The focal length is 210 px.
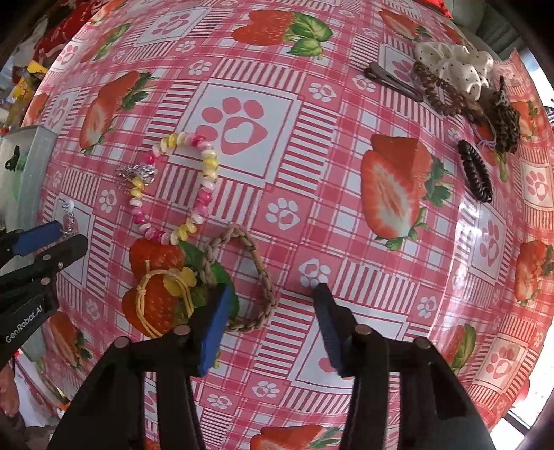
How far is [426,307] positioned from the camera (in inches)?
4.97

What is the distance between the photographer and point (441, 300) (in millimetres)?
126

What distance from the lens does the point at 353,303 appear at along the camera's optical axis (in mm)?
126

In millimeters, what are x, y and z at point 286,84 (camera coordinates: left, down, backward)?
(-11, -109, -125)

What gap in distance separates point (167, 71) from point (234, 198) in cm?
13.4

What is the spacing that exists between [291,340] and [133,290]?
0.115 metres

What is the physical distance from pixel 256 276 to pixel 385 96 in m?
0.168

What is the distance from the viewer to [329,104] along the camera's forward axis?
125 millimetres

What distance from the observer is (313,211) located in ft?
0.413

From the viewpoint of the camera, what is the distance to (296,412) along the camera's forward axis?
0.418 ft

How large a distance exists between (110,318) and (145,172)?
0.119 meters

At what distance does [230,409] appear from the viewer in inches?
5.05

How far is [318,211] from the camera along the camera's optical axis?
0.126 m

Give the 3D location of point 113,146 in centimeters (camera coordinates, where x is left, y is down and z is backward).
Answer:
(12.7, -7.2, -12.5)
